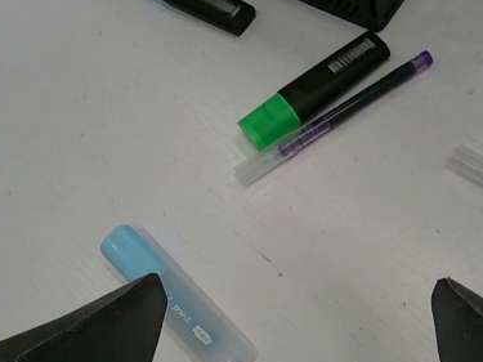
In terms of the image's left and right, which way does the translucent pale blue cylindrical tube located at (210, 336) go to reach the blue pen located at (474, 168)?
right

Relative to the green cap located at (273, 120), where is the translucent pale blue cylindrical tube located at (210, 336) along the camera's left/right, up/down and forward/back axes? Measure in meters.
0.034 to the left / 0.129 down / 0.021 back

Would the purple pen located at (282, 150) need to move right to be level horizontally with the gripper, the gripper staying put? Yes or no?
Yes

